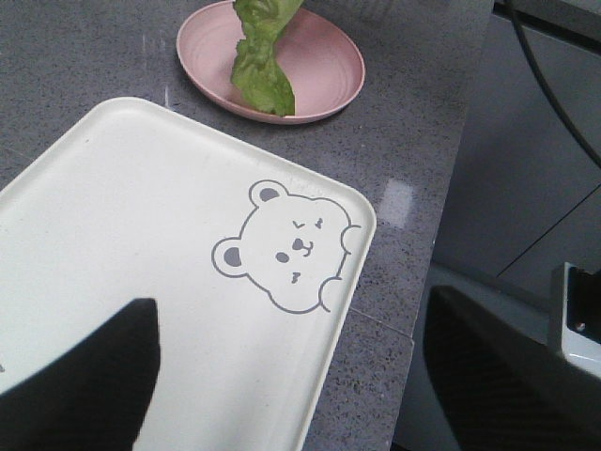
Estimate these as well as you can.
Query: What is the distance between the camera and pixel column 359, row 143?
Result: approx. 0.470 meters
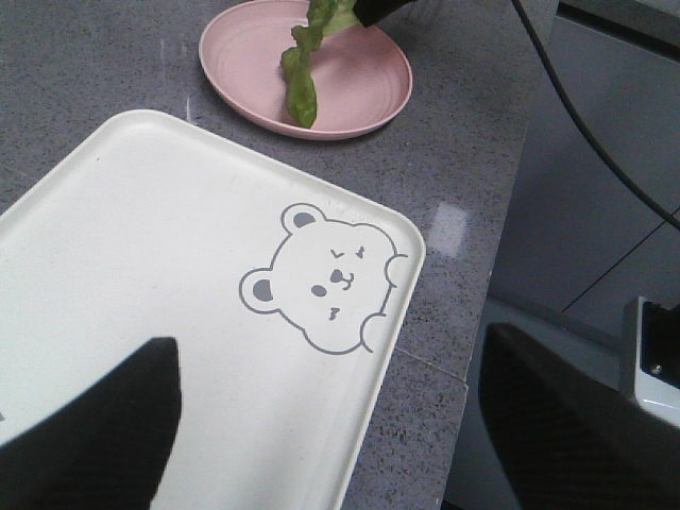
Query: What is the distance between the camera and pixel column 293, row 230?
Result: approx. 0.396 meters
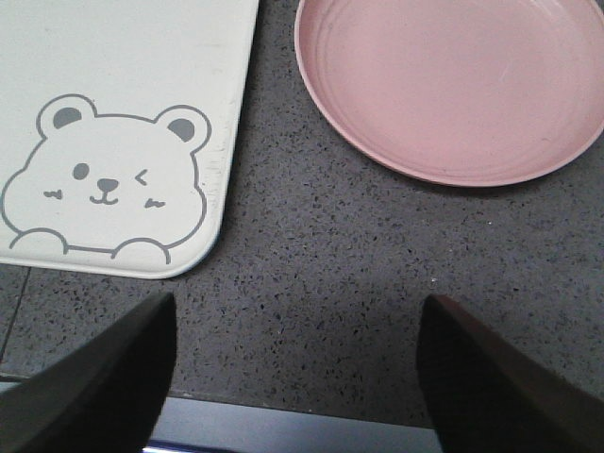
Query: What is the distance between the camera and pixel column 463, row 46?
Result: approx. 0.317 meters
